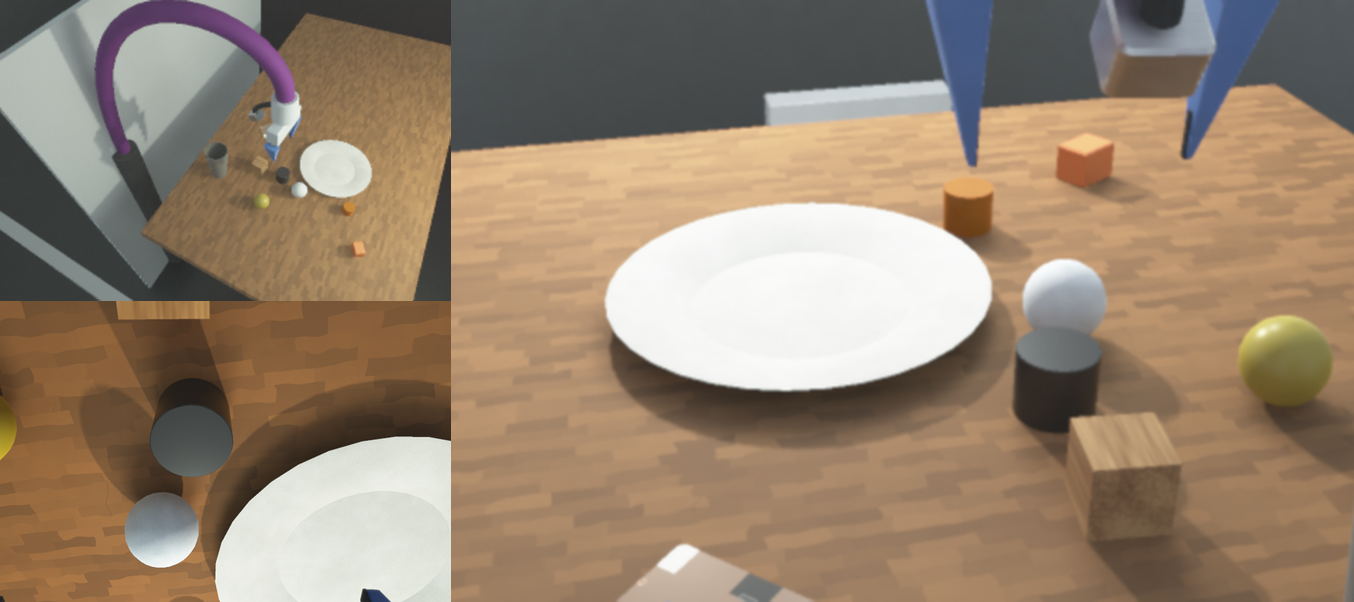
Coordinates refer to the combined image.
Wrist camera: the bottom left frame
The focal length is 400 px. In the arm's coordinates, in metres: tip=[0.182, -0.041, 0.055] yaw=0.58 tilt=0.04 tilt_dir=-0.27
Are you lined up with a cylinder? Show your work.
Cylinder: at (191, 428)
Where the gripper would land: (192, 420)
Gap right in the picture ≈ -0.001 m
Gap up in the picture ≈ -0.004 m
Picture right, in the arm's axes = (cos(yaw), sin(yaw)) = (cos(0.58), sin(0.58)) = (0.836, 0.548)
Picture up, in the arm's axes = (-sin(yaw), cos(yaw)) = (-0.548, 0.836)
Move = gap right × picture right + gap up × picture up = -0.001 × (0.836, 0.548) + (-0.004) × (-0.548, 0.836) = (0.001, -0.004) m
Target = tip + move = (0.182, -0.041) + (0.001, -0.004) = (0.183, -0.045) m
Length of the move = √(0.001² + (-0.004)²) = 0.004 m
Lined up (within 0.02 m)? 0.004 < 0.02, so yes
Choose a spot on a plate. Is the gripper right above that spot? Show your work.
Plate: at (363, 527)
Where the gripper would land: (192, 420)
Gap right in the picture ≈ 0.105 m
Gap up in the picture ≈ -0.097 m
Picture right, in the arm's axes = (cos(yaw), sin(yaw)) = (cos(0.58), sin(0.58)) = (0.836, 0.548)
Picture up, in the arm's axes = (-sin(yaw), cos(yaw)) = (-0.548, 0.836)
Move = gap right × picture right + gap up × picture up = 0.105 × (0.836, 0.548) + (-0.097) × (-0.548, 0.836) = (0.141, -0.024) m
Target = tip + move = (0.182, -0.041) + (0.141, -0.024) = (0.323, -0.065) m
Length of the move = √(0.141² + (-0.024)²) = 0.143 m
Lined up (within 0.02 m)? 0.143 ≥ 0.02, so no
